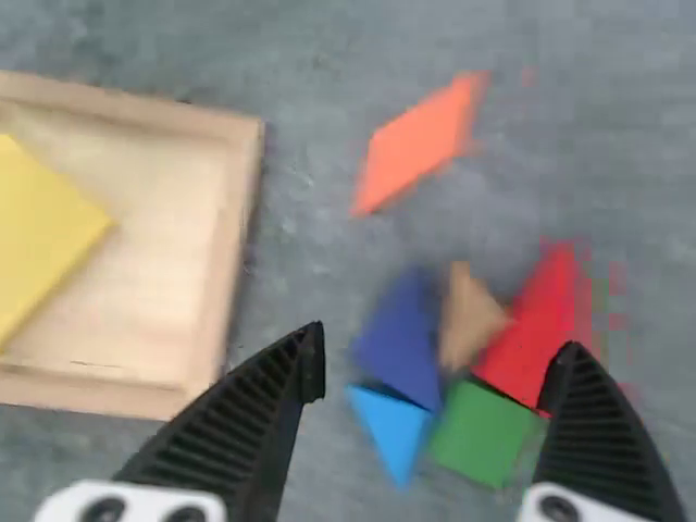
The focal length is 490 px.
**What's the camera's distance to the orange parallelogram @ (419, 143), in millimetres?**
196 millimetres or so.

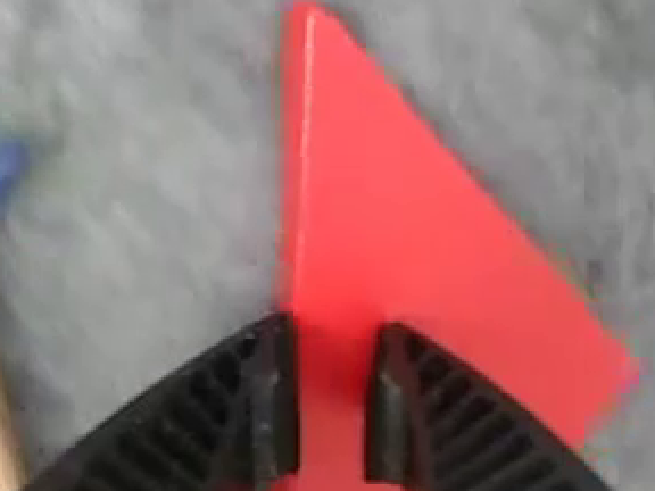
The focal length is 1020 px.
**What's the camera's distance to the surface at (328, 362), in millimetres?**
120 millimetres or so.

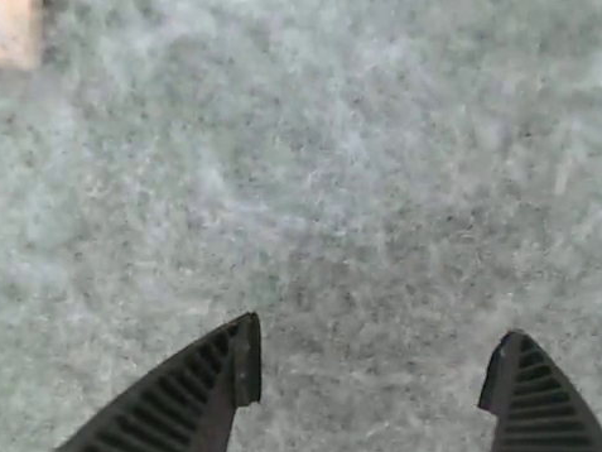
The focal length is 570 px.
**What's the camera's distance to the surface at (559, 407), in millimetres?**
96 millimetres or so.

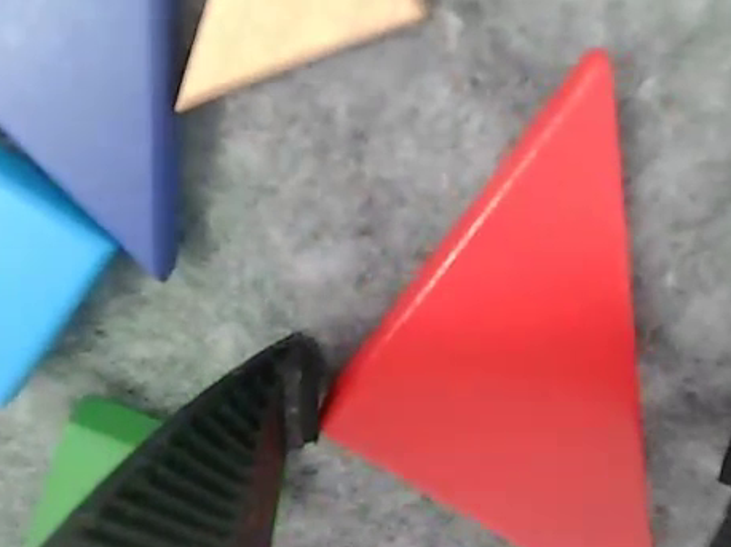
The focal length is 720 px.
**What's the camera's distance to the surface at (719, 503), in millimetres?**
131 millimetres or so.

